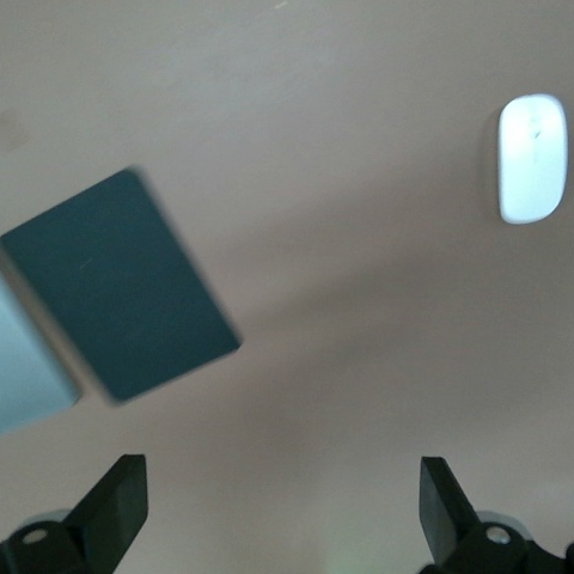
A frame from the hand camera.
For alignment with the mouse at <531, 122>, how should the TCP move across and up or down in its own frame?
20.4 centimeters to the right; 19.1 centimeters up.
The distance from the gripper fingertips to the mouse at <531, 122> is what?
Approximately 38.5 centimeters.
